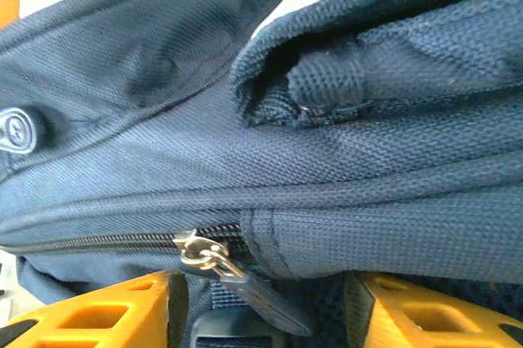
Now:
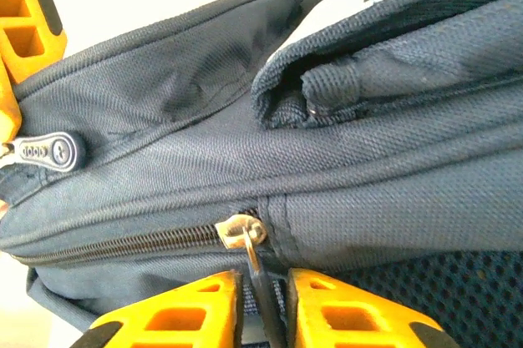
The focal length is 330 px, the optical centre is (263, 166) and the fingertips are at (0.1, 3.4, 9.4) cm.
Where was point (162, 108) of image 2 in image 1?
[127, 91]
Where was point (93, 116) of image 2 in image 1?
[48, 97]
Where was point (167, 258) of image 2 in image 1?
[149, 254]
